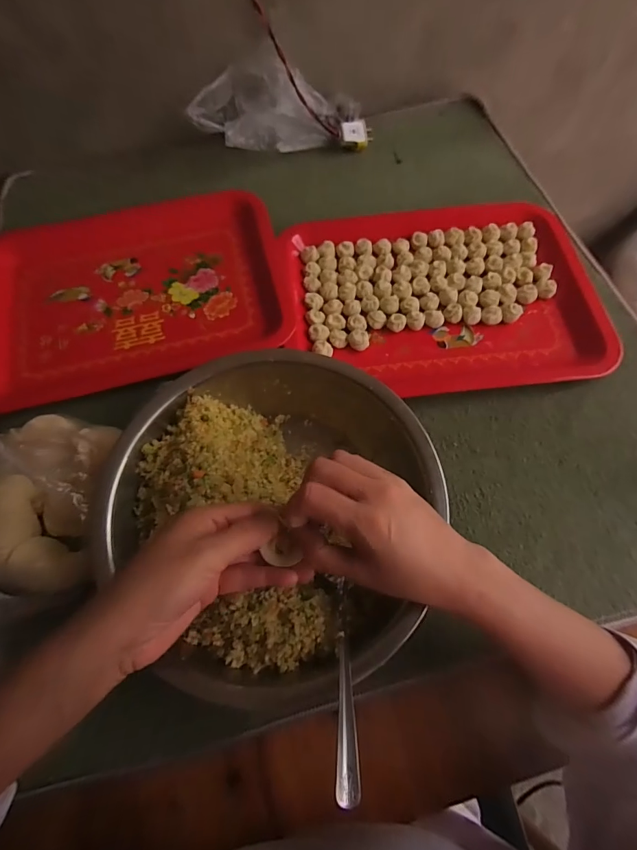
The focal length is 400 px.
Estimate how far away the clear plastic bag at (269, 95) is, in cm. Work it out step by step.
Opposite edges: (224, 71), (329, 146)
True size ≈ 18.8 cm
Apparent size = √((329 − 224)² + (146 − 71)²) = 129 px
Depth = focal length × true size ÷ apparent size = 400 × 18.8 ÷ 129 = 58.3 cm
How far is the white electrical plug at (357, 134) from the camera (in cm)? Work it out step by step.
Opposite edges: (358, 119), (358, 150)
True size ≈ 4.8 cm
Apparent size = 150 − 119 = 31 px
Depth = focal length × true size ÷ apparent size = 400 × 4.8 ÷ 31 = 61.9 cm
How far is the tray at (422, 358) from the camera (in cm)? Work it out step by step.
Opposite edges: (285, 343), (606, 310)
True size ≈ 39.5 cm
Apparent size = √((606 − 285)² + (343 − 310)²) = 323 px
Depth = focal length × true size ÷ apparent size = 400 × 39.5 ÷ 323 = 48.9 cm
